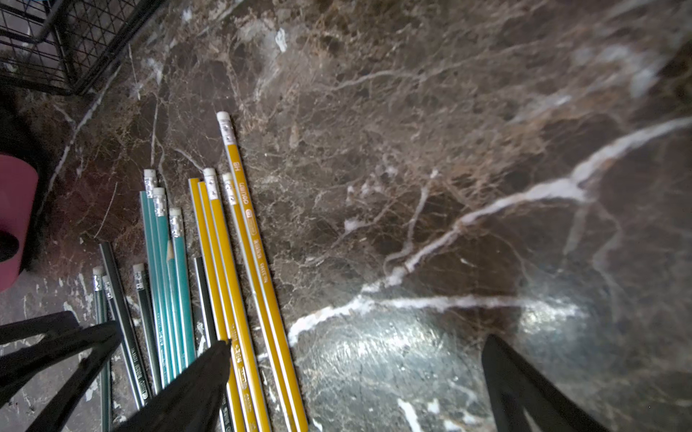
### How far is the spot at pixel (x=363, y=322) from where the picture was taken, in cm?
13.1 centimetres.

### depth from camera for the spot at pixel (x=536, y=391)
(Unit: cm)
6.6 centimetres.

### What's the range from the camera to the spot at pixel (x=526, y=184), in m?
0.098 metres.

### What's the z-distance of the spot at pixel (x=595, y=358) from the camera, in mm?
95 millimetres.

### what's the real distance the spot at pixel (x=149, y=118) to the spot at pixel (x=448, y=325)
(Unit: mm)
236 millimetres.

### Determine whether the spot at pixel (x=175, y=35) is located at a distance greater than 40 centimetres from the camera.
No.

